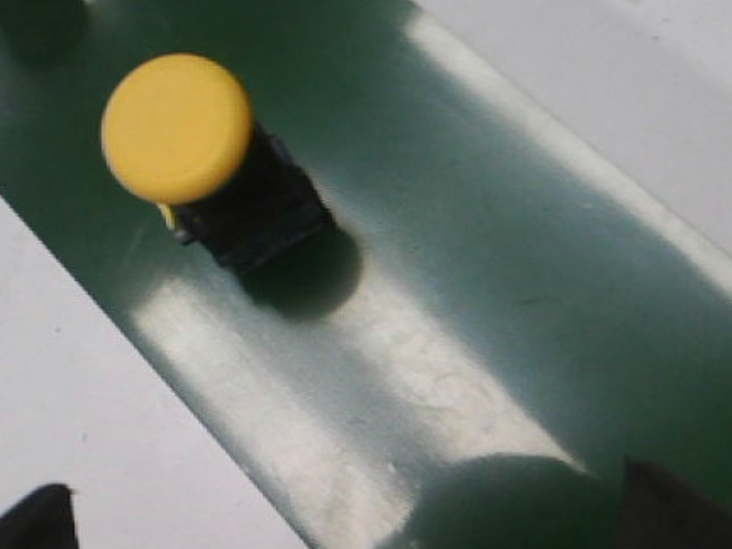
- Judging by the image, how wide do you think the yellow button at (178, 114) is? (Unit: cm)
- 3 cm.
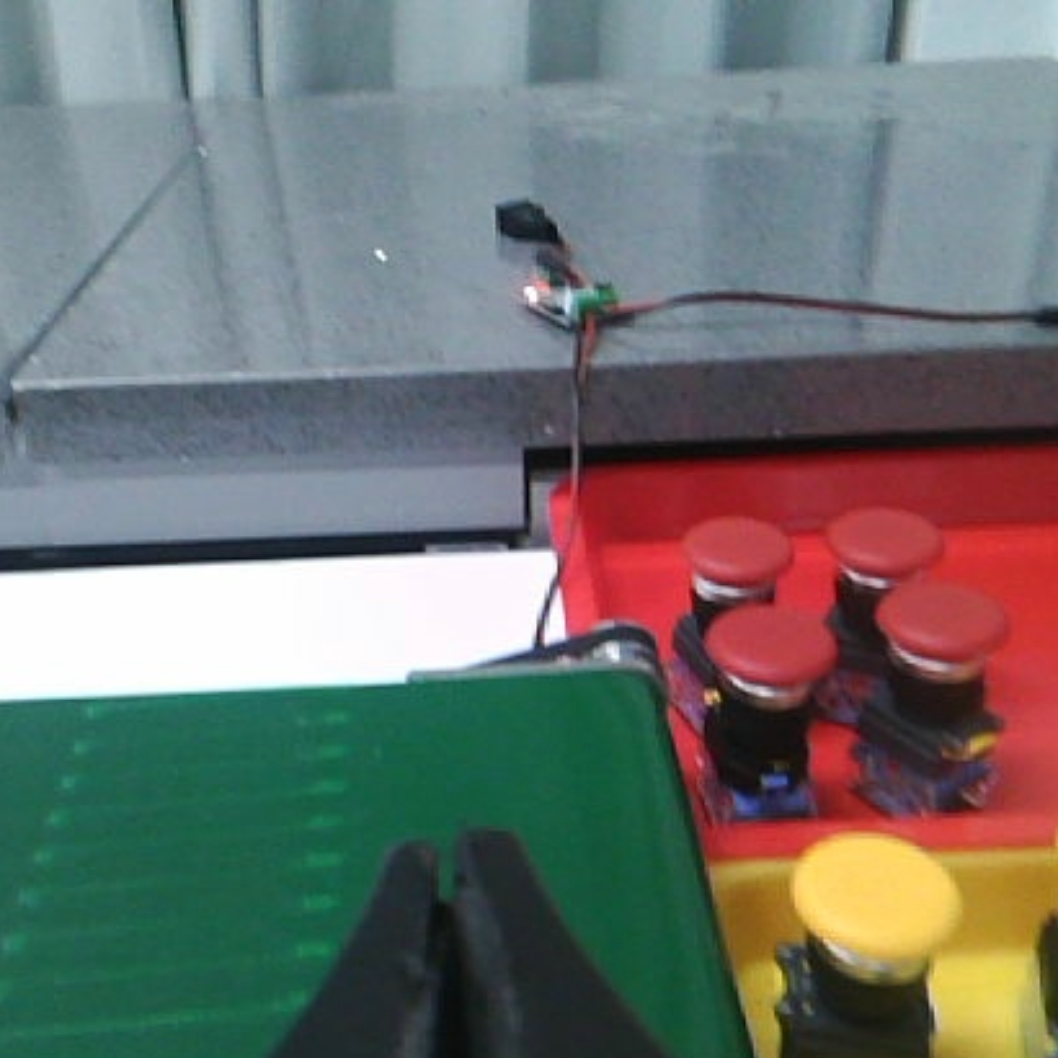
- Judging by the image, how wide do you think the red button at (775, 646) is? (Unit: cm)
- 4 cm.
